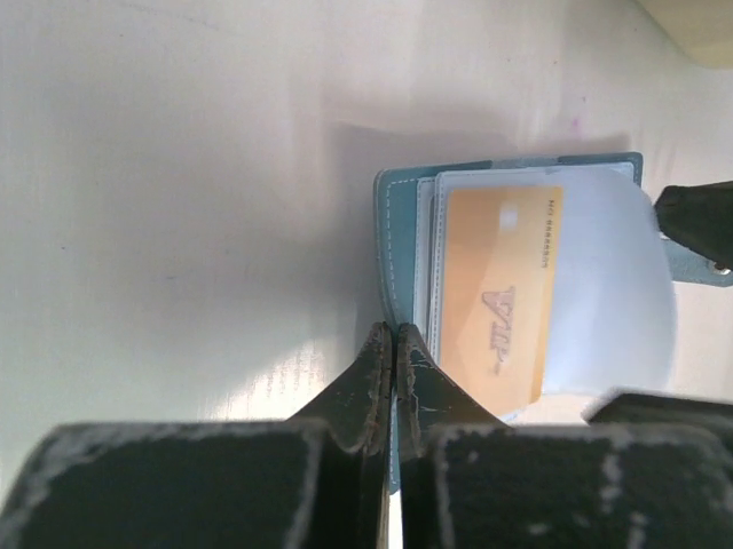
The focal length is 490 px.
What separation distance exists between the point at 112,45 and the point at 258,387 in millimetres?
94

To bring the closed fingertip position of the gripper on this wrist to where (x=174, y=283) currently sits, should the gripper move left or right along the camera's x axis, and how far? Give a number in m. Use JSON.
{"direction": "left", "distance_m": 0.058}

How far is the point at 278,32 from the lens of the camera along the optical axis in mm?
130

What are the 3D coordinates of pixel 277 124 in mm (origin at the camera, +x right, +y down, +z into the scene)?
(-24, -41, 134)

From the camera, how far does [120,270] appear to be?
12.2cm

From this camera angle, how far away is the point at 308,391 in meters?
0.156

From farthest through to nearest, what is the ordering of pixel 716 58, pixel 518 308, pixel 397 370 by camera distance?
1. pixel 716 58
2. pixel 518 308
3. pixel 397 370

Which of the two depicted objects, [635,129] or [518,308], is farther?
[635,129]

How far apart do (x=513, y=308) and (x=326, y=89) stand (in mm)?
94

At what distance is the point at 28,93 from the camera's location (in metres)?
0.106

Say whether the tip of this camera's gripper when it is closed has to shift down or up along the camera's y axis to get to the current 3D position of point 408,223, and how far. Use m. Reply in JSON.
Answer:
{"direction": "up", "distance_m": 0.033}

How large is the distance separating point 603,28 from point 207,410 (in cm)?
20.8

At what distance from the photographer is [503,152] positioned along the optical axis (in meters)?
0.181

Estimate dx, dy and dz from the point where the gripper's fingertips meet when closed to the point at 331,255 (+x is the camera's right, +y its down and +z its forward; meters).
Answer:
(-0.019, -0.024, 0.002)

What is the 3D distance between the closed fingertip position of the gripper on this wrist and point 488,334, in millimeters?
37

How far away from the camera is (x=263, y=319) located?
5.64 inches

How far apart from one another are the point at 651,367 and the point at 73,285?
19.1cm

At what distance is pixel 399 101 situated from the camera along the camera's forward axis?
0.500ft

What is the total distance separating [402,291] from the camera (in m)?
0.148

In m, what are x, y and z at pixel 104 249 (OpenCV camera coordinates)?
(-0.061, -0.006, 0.119)

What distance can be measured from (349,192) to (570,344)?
0.104 metres

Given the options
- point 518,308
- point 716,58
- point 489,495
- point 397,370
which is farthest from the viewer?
point 716,58

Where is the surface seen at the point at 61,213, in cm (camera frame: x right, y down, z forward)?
(-6.7, -1.4, 11.3)

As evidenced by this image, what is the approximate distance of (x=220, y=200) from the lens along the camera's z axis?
0.428 ft

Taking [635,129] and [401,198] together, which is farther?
[635,129]

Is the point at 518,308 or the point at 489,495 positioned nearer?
the point at 489,495
